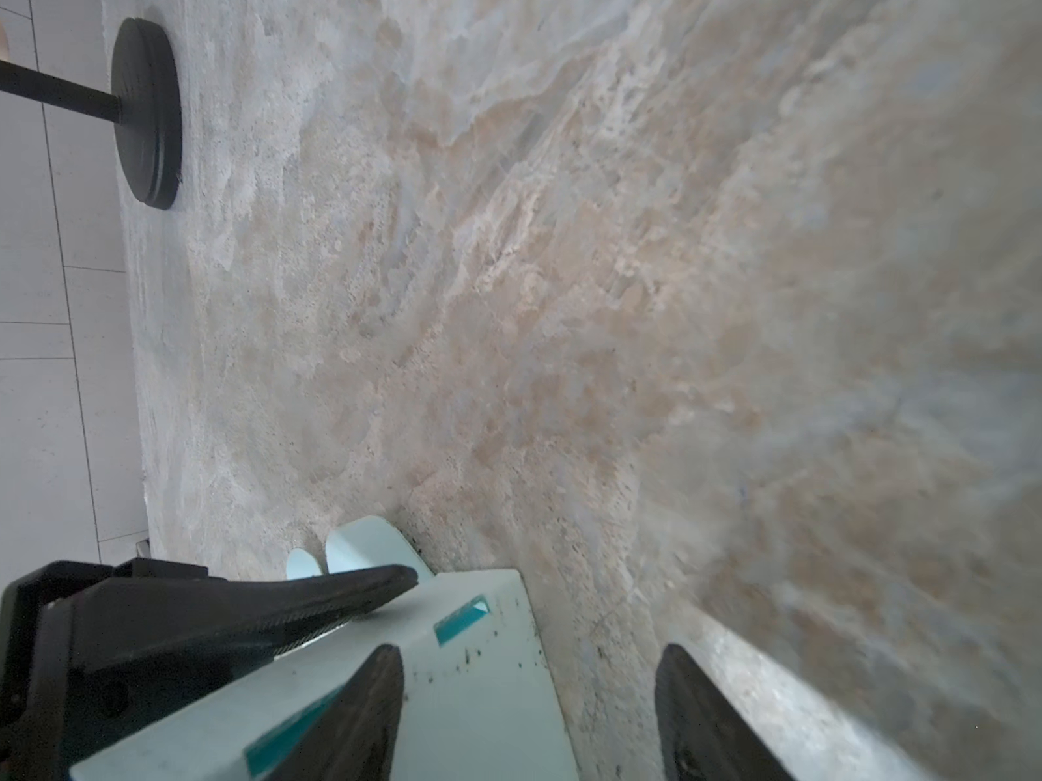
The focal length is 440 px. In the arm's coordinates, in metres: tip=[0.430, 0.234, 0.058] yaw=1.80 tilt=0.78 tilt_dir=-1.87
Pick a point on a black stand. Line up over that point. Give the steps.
Black stand: pixel (140, 107)
Spot straight below the gripper: (606, 599)
Offset right in the image ≈ -0.353 m
Offset up in the image ≈ 0.234 m
Image right, in the arm's axes = (cos(yaw), sin(yaw)) = (cos(1.80), sin(1.80)) = (-0.227, 0.974)
Image up, in the arm's axes = (-sin(yaw), cos(yaw)) = (-0.974, -0.227)
Move = offset right · image right + offset up · image up = -0.353 · (-0.227, 0.974) + 0.234 · (-0.974, -0.227) = (-0.148, -0.397) m
Goal = tip + move = (0.430, 0.234) + (-0.148, -0.397) = (0.282, -0.163) m
Length of the move = √((-0.148)² + (-0.397)²) = 0.424 m
Lined up before the move (within 0.02 m)? 0.424 ≥ 0.02, so no
